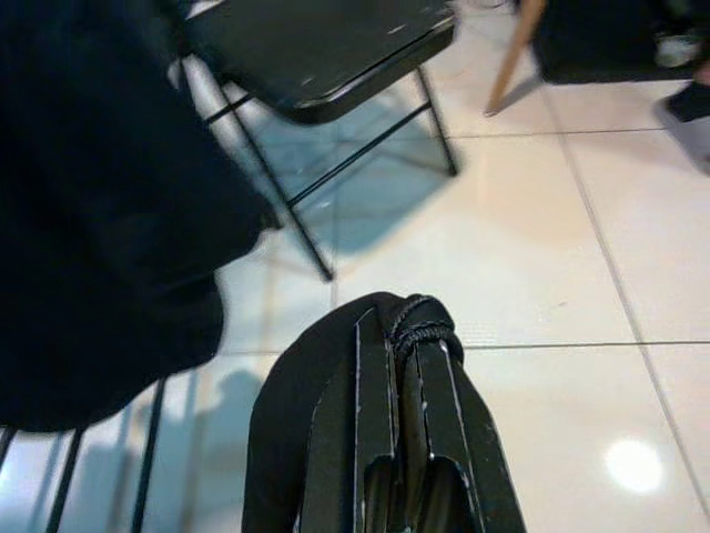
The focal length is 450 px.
Prompt: Tell me the distance between point 685,197 and point 653,371. Report lengths in cm. Just the number.
Response: 42.4

Prompt: Judging from the image, how far is point 146,452 from point 690,297? Report lengths in cm. Just the number.
Response: 104.4

Prompt: please estimate depth for point 690,297
Report lengths in cm. Just the number.
Response: 86.2

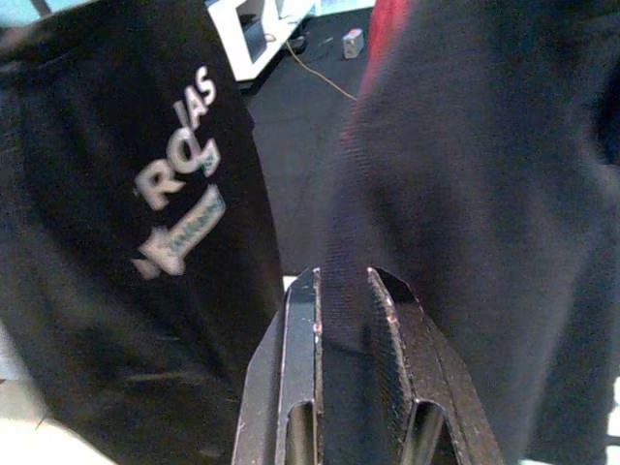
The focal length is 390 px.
Prompt: Tell me the distance between point 438,449 and point 415,351. Report lengths in cm. Just the number.
Response: 1.7

Prompt: Judging from the image, how far is point 298,414 from point 388,292? Report lengths in cm. Just the number.
Response: 3.5

Prompt: please estimate depth for point 287,419
Report lengths in cm. Just the number.
Response: 6.3

